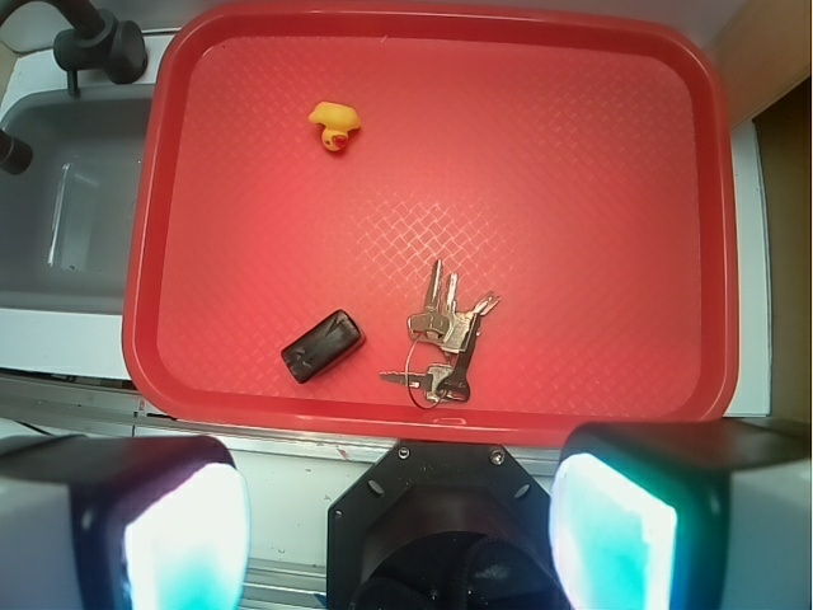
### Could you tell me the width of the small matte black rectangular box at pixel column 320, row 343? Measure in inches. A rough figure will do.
Looks like 1 in.

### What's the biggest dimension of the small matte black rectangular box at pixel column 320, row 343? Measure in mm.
My estimate is 47 mm.

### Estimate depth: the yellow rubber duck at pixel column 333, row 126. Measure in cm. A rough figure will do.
Roughly 28 cm.

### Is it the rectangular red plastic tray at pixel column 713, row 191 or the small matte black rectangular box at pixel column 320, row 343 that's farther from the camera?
The rectangular red plastic tray, it's more distant.

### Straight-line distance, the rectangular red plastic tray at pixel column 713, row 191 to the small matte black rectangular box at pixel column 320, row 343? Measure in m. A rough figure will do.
Approximately 0.29 m.

